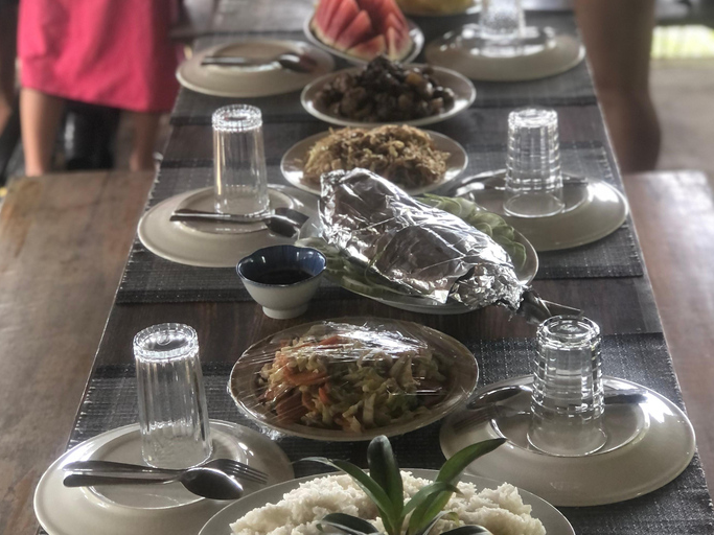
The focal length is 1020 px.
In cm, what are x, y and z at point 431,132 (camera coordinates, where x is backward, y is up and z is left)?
(-154, 20, -11)

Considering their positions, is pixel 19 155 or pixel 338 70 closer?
pixel 338 70

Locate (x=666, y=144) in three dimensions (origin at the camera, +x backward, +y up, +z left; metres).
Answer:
(-3.68, 0.44, -1.11)

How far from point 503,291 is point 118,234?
2.90 feet

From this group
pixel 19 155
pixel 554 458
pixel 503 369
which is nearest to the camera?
pixel 554 458

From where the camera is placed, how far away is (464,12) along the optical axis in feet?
6.97

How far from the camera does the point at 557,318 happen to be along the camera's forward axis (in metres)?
0.88

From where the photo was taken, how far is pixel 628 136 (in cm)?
254

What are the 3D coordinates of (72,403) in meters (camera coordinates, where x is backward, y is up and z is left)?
(-1.31, -0.18, 0.37)

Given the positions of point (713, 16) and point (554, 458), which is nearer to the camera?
point (554, 458)

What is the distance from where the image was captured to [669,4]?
113 inches

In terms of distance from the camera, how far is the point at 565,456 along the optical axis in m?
0.84

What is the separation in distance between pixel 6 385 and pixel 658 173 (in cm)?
126

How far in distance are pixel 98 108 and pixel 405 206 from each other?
1772 millimetres

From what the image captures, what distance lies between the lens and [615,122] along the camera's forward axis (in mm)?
2529

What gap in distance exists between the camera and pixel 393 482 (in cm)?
70

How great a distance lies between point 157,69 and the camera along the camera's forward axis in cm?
243

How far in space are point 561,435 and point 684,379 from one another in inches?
21.1

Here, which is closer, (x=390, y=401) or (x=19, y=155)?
(x=390, y=401)

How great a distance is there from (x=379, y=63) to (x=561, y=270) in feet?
1.95

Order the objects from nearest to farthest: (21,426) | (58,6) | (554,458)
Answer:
(554,458) → (21,426) → (58,6)

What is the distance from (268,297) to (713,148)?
115 inches

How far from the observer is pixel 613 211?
4.37ft
